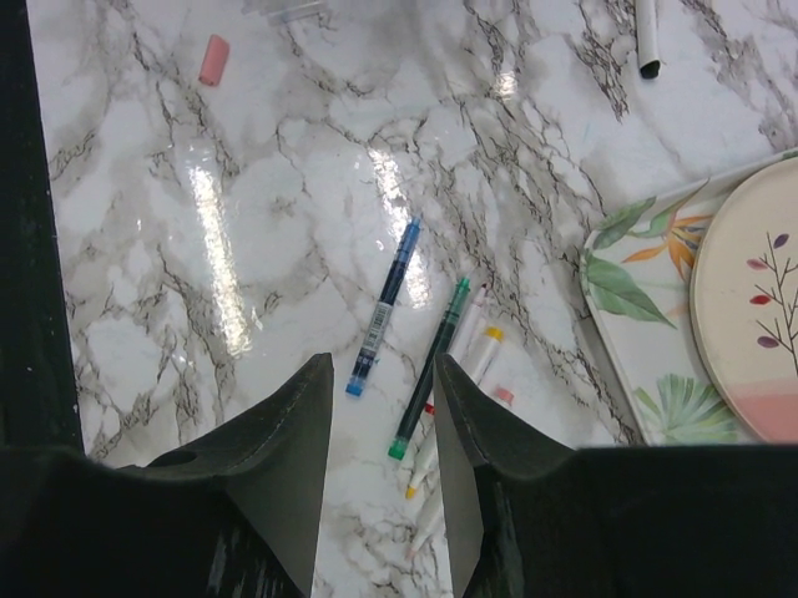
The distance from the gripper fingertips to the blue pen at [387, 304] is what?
Approximately 148 mm

